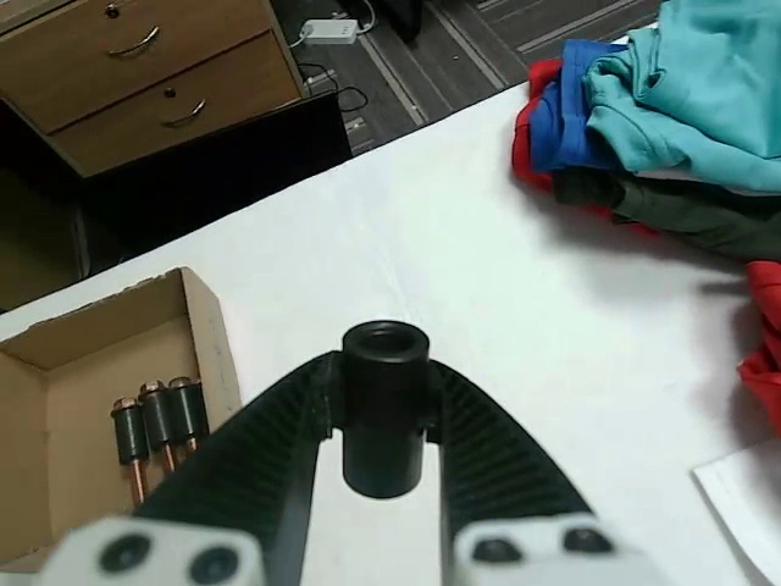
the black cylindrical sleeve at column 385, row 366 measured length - 0.04 m
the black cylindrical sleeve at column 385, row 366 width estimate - 0.02 m
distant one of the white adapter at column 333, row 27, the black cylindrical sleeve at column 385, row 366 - The white adapter
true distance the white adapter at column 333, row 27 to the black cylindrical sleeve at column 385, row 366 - 1.78 m
